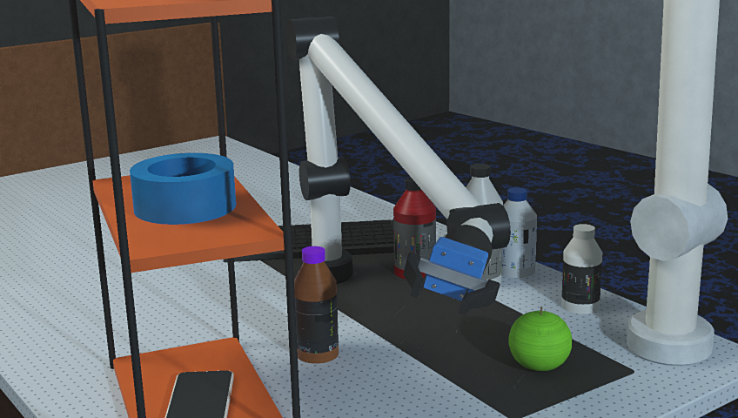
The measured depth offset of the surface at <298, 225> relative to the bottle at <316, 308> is forty-nine centimetres.
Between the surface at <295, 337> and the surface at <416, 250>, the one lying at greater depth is the surface at <416, 250>.
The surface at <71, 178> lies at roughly two hundred eighteen centimetres from the camera.
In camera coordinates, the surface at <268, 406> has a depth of one hundred twenty-three centimetres.
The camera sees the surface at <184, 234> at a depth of one hundred nine centimetres.
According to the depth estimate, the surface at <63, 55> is two hundred twenty-two centimetres from the camera.
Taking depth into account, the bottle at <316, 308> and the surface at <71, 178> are one hundred three centimetres apart.
